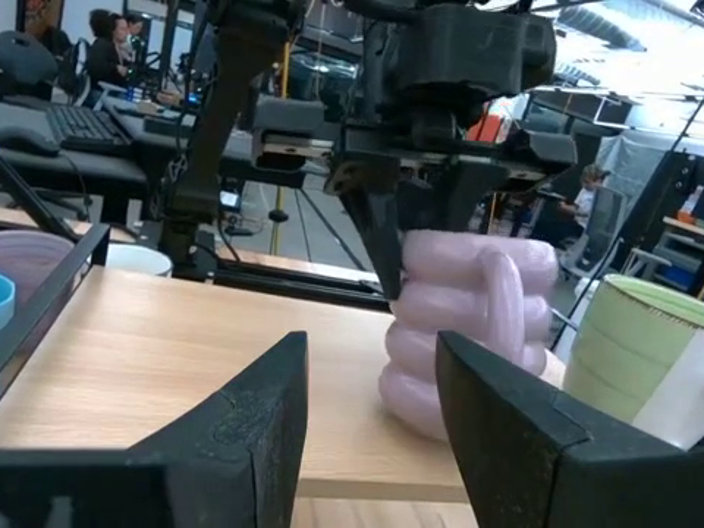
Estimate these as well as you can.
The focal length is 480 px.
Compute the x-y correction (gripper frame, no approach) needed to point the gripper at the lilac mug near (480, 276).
64 mm right; 34 mm down

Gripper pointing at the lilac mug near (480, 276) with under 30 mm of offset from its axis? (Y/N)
N

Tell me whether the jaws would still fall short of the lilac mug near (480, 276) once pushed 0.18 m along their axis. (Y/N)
N

